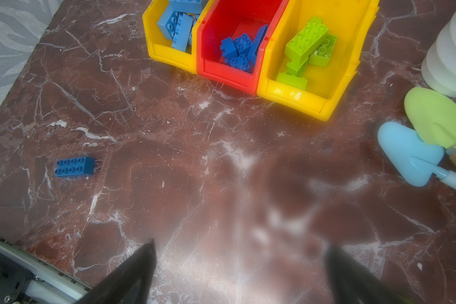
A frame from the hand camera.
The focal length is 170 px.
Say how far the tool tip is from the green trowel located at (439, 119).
About 354 millimeters
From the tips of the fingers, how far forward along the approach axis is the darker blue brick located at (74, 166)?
About 227 millimeters
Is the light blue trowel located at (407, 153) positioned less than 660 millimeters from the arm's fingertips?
Yes
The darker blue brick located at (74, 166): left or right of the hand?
Left
